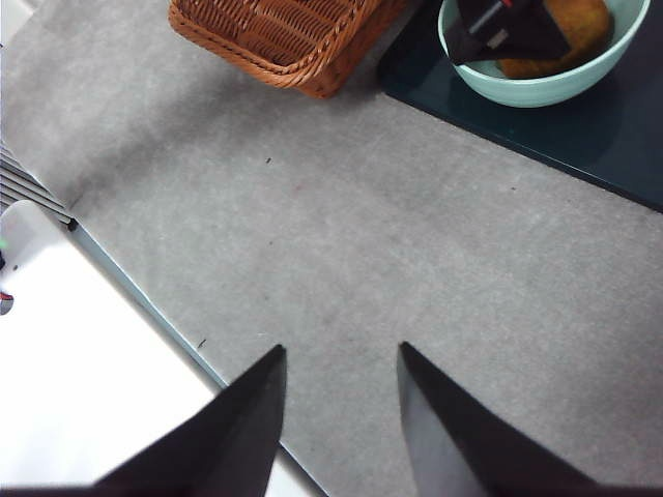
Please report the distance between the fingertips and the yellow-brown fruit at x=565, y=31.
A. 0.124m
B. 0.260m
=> B.
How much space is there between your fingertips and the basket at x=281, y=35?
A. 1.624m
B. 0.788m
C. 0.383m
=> C.
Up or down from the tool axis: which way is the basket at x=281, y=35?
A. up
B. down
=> A.
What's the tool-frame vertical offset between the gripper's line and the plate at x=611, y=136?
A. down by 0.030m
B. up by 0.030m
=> B.
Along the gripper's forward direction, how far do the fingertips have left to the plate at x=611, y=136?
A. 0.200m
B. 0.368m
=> A.
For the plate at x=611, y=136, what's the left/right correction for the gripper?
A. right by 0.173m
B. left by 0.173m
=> A.
